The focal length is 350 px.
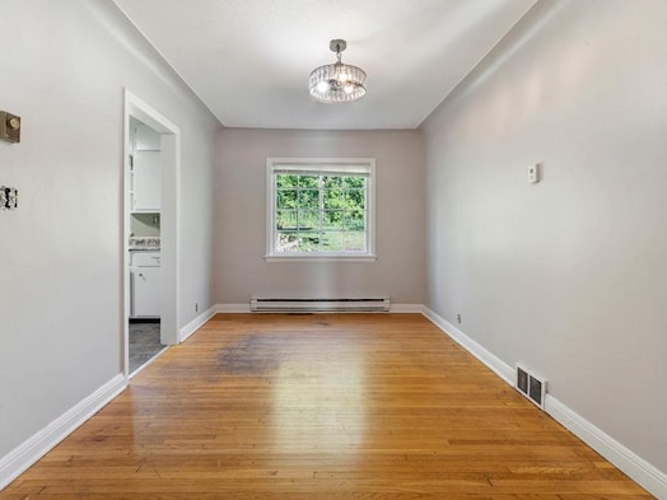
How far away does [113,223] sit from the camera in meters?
2.44

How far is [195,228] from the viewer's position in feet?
13.6

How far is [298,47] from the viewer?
106 inches

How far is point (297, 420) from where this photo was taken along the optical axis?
2138 millimetres

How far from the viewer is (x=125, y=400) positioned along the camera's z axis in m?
2.40

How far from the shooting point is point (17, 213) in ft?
5.39

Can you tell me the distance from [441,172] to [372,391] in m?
2.83

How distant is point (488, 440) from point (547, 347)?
28.9 inches

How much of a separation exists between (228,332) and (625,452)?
3481 mm

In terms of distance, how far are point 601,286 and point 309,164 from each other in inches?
152

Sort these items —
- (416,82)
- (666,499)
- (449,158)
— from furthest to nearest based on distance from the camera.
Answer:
(449,158) > (416,82) > (666,499)

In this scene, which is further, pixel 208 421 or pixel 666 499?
pixel 208 421

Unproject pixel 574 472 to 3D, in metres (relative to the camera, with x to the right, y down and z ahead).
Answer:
(1.14, 1.06, 1.70)

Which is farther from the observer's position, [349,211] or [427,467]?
[349,211]

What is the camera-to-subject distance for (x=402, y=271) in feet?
16.6

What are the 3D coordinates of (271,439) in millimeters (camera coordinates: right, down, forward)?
(-341, 1041, 1940)

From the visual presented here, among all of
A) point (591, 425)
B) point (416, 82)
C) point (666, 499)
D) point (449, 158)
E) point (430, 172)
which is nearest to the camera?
point (666, 499)

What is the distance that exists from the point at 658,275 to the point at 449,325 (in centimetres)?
259

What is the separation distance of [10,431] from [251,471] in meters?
1.11

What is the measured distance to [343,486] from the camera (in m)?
1.59

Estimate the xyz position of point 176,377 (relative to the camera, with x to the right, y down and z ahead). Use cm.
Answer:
(-125, 101, 279)

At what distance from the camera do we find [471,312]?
3.45 m

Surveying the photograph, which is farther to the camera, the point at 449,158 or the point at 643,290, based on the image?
the point at 449,158
